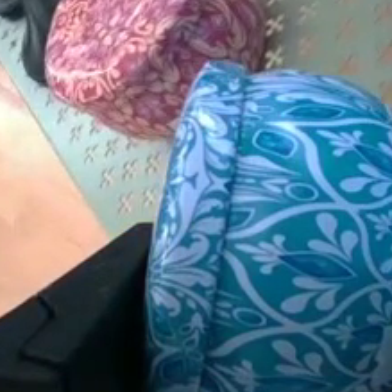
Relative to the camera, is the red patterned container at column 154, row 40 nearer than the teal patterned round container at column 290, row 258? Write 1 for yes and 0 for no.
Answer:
0
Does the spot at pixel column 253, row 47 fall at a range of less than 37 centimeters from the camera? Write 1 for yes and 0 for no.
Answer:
1
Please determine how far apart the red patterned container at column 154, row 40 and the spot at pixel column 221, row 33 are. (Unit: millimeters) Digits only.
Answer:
17
